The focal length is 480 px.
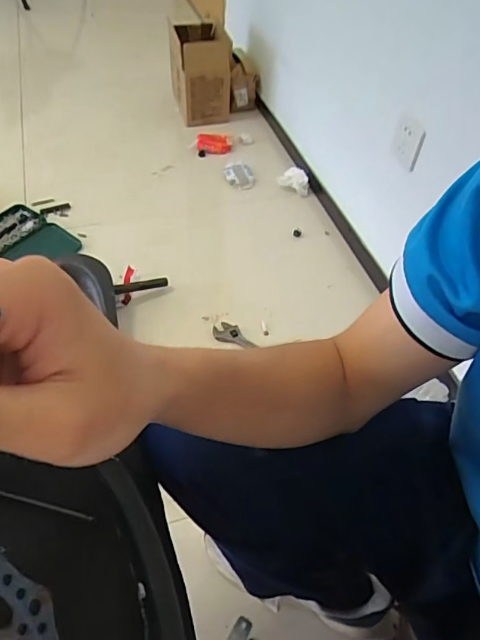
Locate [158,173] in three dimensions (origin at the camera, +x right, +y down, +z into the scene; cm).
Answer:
(-24.1, -43.1, 141.3)

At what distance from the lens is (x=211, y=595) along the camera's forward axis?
0.722 metres

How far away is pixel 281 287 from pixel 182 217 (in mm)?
381

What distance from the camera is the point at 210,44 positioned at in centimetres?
141.3

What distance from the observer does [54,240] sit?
1.184 metres

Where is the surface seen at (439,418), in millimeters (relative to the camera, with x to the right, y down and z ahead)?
(198, 98, 478)

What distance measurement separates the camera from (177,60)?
144.4 centimetres

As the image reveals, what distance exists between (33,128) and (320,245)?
984 mm

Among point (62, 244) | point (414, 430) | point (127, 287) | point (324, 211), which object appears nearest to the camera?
point (414, 430)

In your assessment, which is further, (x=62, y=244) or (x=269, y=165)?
(x=269, y=165)

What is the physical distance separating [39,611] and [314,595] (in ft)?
1.615

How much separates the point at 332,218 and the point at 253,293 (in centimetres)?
35.4

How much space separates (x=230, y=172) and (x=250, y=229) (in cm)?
22.2

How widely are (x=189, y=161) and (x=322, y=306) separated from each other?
645 millimetres

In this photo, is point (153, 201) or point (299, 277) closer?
point (299, 277)

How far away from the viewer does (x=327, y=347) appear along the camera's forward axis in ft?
1.245

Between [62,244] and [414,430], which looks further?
[62,244]

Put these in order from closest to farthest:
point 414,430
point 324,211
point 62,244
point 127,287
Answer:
point 414,430, point 127,287, point 62,244, point 324,211

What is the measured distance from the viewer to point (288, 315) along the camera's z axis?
42.59 inches

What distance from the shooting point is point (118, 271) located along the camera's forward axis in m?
1.183

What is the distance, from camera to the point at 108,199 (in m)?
1.323

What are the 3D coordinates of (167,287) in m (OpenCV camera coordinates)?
(-0.169, -0.075, 1.118)

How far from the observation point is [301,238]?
1256mm
